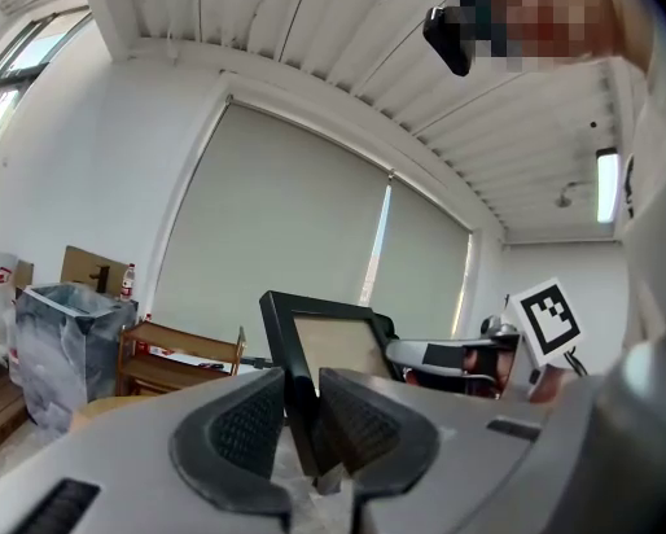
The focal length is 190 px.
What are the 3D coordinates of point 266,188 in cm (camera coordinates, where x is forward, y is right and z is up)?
(151.3, -54.4, 66.5)

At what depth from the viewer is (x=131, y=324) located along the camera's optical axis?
30.95 inches

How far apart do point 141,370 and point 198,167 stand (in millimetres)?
1529

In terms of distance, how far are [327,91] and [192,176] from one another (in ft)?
4.712

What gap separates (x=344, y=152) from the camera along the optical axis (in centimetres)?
187.5

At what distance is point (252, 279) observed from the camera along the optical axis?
146.2 centimetres

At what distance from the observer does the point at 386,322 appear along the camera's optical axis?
1.628 m

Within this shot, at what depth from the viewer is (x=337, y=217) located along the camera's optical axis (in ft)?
5.980

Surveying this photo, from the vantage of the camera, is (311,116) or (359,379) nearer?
(359,379)

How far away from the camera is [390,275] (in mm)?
2112

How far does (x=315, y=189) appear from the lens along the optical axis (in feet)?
5.650

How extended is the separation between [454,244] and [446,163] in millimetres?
1122

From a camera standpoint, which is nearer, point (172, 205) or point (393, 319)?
point (172, 205)

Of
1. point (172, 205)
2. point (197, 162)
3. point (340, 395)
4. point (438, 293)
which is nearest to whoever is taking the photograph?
point (340, 395)

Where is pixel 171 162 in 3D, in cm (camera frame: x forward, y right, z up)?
(99.7, -109.7, 75.5)

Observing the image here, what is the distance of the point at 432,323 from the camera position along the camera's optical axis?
245.3 cm

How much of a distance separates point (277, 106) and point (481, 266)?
3363mm

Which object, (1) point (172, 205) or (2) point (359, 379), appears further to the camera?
(1) point (172, 205)

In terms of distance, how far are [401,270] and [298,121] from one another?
1869 millimetres

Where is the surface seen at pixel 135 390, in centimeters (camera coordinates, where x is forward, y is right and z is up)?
(81.3, -136.3, -89.5)

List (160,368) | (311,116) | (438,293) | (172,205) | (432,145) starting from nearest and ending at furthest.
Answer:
(160,368) < (172,205) < (311,116) < (432,145) < (438,293)

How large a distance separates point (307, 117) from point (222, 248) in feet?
4.751

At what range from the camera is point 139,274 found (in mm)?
899
